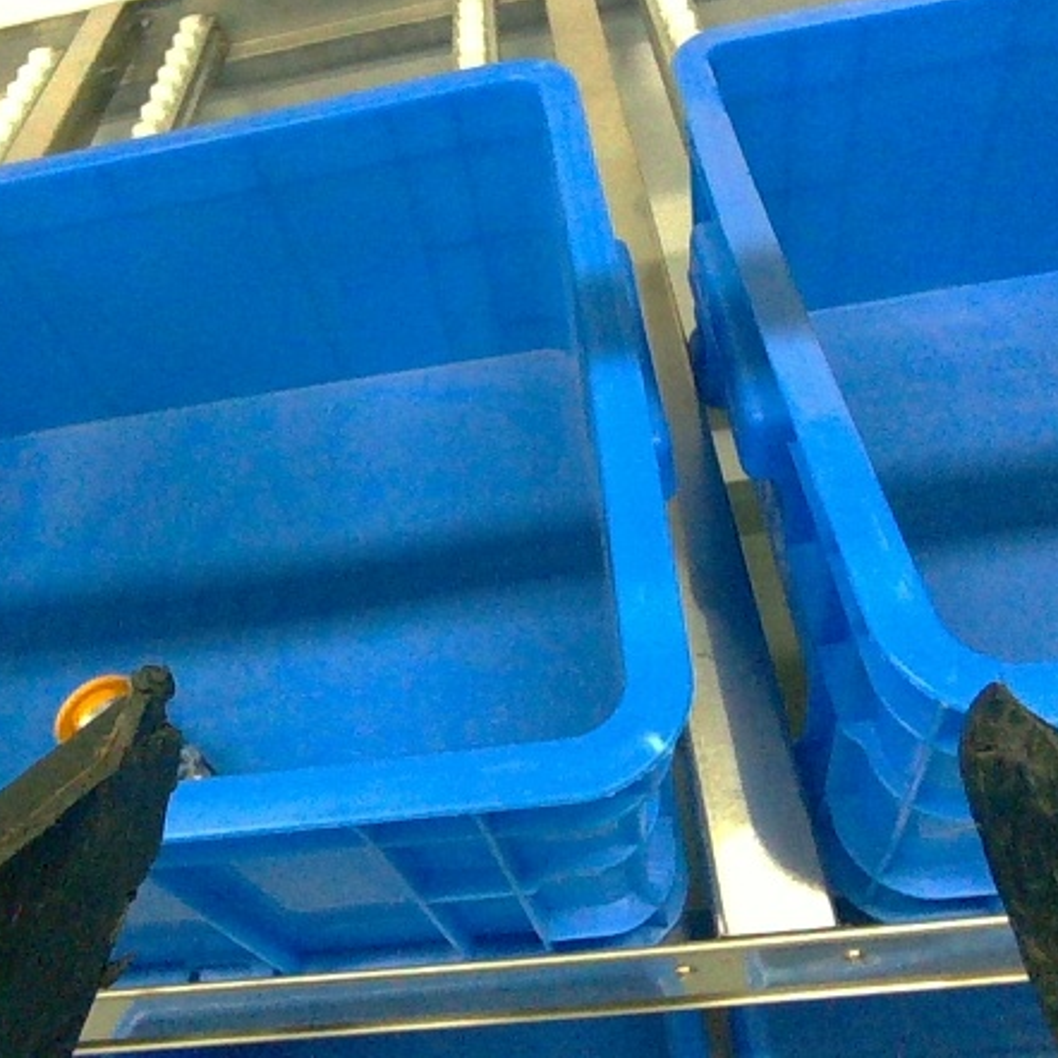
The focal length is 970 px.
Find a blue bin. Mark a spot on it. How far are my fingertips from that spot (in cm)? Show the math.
Where the fingertips would meet: pixel (563, 728), depth ~ 10.1 cm
Blue bin: pixel (417, 807), depth ~ 20.9 cm
Ahead = object depth - fingertip depth = 20.9 - 10.1 = 10.8 cm
Right of the fingertips ~ -2.2 cm
Down from the fingertips ~ 4.2 cm
Straight-line distance = sqrt(ahead**2 + right**2 + down**2) = sqrt(10.8**2 + (-2.2)**2 + 4.2**2) = 11.8 cm
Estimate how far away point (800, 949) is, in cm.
31.2
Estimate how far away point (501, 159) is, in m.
0.430
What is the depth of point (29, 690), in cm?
45.9
